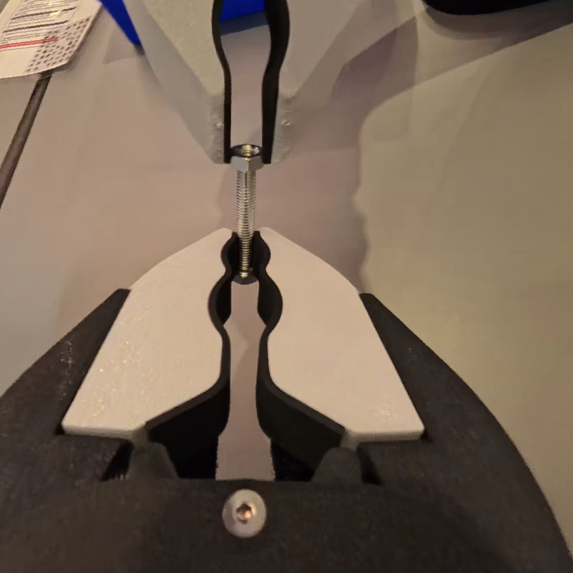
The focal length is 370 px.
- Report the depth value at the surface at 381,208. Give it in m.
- 0.243m
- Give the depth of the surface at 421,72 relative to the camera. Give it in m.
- 0.275m
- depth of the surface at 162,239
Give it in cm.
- 26.9cm
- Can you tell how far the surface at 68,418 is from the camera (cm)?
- 6.3cm
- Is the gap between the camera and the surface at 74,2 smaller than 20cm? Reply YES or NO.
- NO
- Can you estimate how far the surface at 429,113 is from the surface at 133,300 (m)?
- 0.254m
